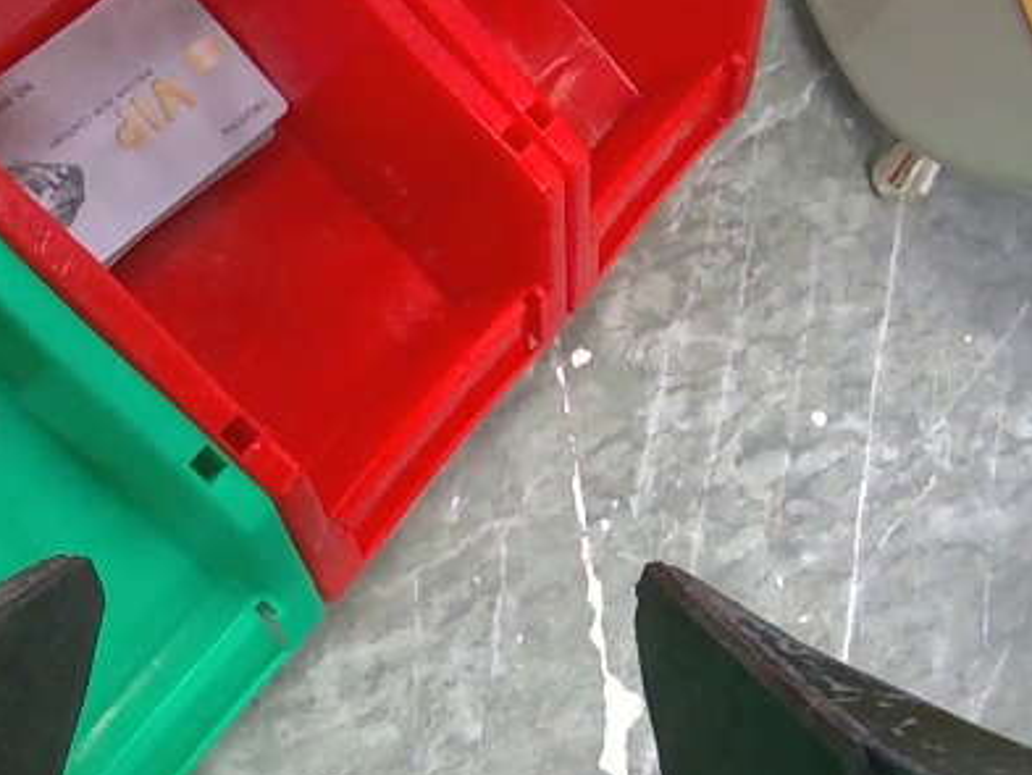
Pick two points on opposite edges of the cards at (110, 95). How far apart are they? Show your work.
Physical size ≈ 5.8 cm
Edge pixels: (59, 31), (191, 198)
Apparent size = √((191 − 59)² + (198 − 31)²) = 213 px
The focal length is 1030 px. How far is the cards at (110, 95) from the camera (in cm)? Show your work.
Distance = focal length × physical size ÷ apparent size = 1030 × 5.8 ÷ 213 = 28.0 cm
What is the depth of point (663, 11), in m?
0.36
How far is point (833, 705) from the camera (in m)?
0.09
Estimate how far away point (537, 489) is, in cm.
35.6
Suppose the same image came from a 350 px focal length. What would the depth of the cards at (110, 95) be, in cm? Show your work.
Distance = focal length × physical size ÷ apparent size = 350 × 5.8 ÷ 213 = 9.5 cm
